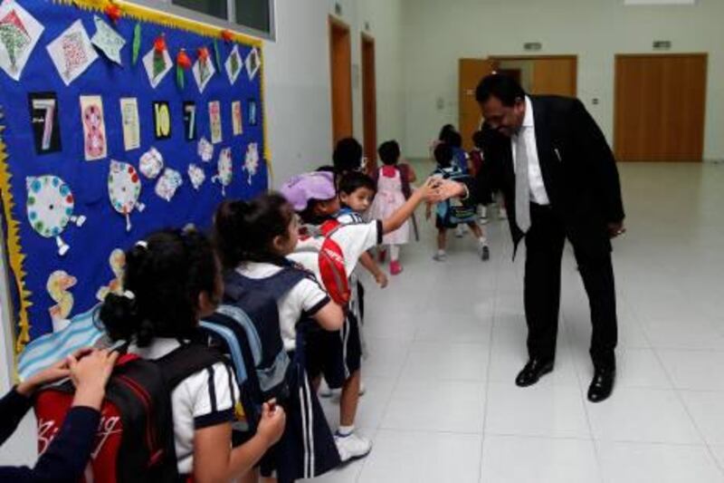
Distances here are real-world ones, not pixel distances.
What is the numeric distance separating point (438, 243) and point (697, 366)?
2.79 meters

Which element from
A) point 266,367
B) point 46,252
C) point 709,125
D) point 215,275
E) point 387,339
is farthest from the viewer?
point 709,125

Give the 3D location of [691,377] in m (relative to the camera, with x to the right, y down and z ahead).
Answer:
(1.47, 0.60, 3.09)

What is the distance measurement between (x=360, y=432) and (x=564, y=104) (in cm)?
153

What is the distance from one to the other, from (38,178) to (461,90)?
11.2m

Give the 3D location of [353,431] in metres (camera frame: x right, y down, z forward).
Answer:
(-0.03, 0.70, 2.55)

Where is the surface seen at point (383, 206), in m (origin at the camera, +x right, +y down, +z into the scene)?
(0.16, -0.27, 5.27)

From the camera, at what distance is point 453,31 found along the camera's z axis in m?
12.7

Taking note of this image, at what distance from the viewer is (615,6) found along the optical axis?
1227cm

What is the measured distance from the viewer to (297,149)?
5039 millimetres

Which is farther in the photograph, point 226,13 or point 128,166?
point 226,13

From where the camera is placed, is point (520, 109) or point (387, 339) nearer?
point (520, 109)

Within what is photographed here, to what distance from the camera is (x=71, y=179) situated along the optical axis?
2199mm

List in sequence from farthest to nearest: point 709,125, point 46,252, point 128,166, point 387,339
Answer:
1. point 709,125
2. point 387,339
3. point 128,166
4. point 46,252

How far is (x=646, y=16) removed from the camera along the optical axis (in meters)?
12.2

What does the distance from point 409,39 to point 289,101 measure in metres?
8.55

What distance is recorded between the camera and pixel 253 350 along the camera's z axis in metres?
1.65

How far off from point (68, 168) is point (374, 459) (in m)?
1.42

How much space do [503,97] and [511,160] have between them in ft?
1.07

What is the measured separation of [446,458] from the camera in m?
2.46

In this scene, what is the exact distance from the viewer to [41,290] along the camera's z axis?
2.06 meters

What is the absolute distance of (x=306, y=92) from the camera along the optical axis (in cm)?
536

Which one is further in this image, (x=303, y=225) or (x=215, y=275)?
(x=303, y=225)
